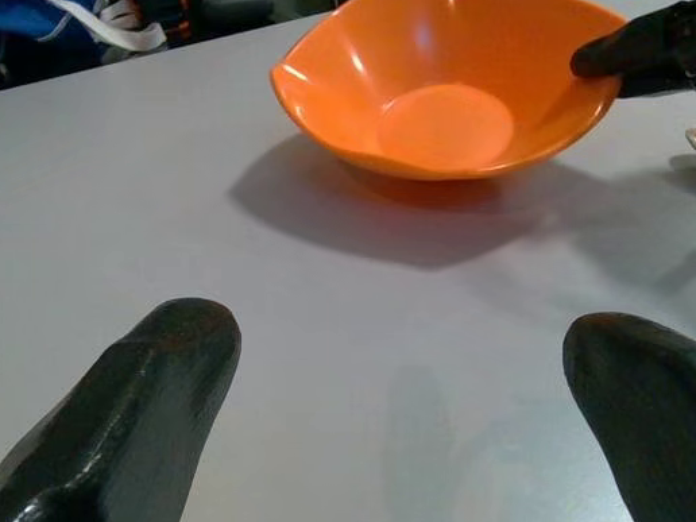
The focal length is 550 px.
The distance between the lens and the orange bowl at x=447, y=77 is 37.8 centimeters.
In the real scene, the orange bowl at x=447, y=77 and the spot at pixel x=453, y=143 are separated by 6.6 centimeters, point to point.
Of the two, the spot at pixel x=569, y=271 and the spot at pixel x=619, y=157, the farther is the spot at pixel x=619, y=157.
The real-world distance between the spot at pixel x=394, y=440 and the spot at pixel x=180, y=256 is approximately 16.4 centimeters.
